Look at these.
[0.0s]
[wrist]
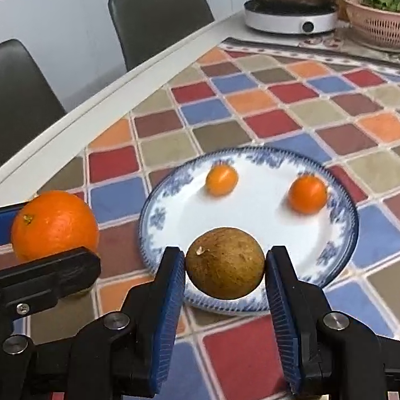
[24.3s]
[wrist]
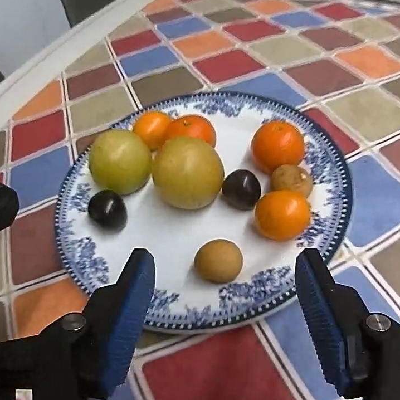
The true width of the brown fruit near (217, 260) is 0.027 meters.
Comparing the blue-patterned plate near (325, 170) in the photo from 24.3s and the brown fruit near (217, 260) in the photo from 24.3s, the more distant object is the blue-patterned plate.
